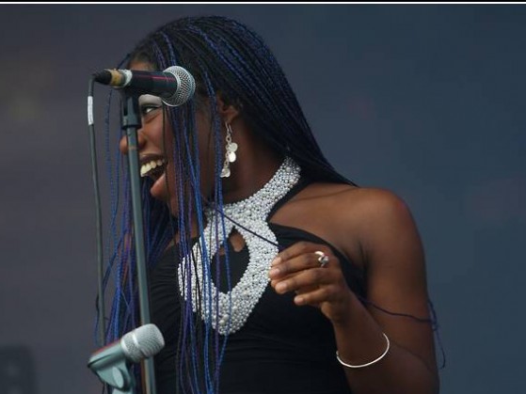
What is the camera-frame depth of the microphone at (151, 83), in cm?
572.2
